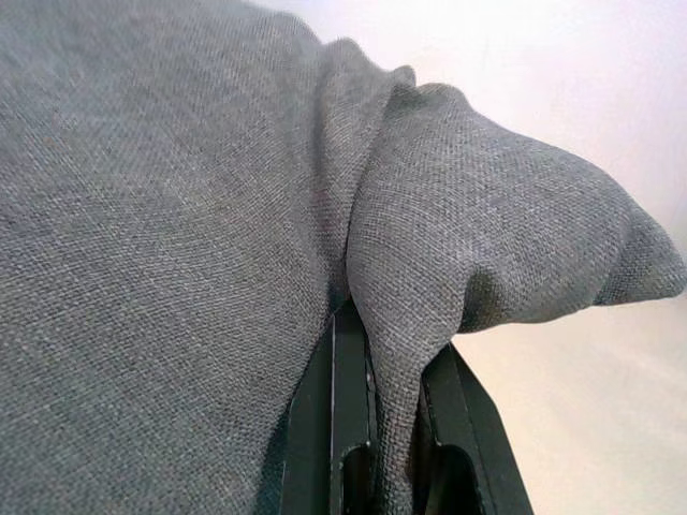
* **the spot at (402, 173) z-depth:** 10 centimeters
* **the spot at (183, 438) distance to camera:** 7 centimeters
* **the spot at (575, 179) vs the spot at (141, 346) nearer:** The spot at (141, 346)
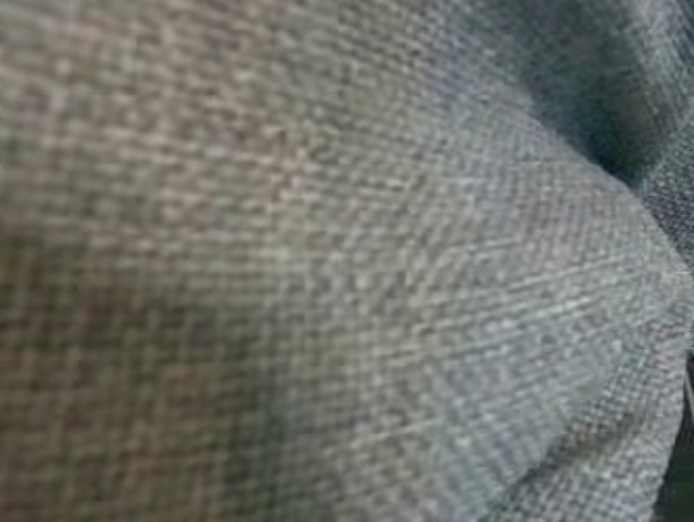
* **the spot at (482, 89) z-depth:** 6 centimeters
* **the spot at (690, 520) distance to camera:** 7 centimeters
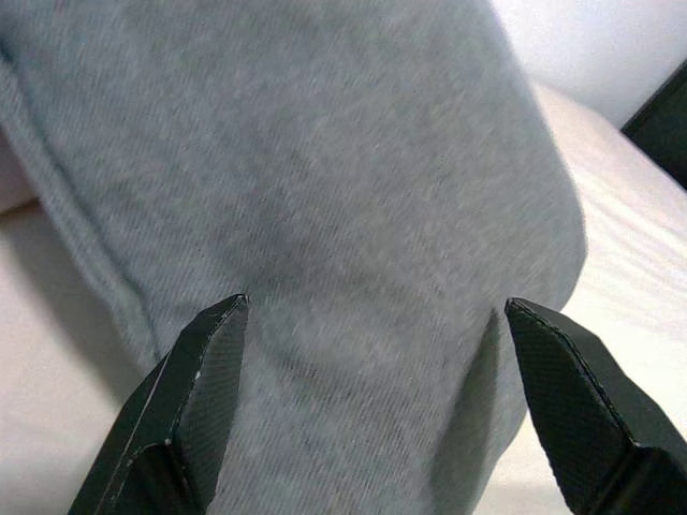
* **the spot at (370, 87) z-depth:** 12 centimeters
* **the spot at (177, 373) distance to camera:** 8 centimeters
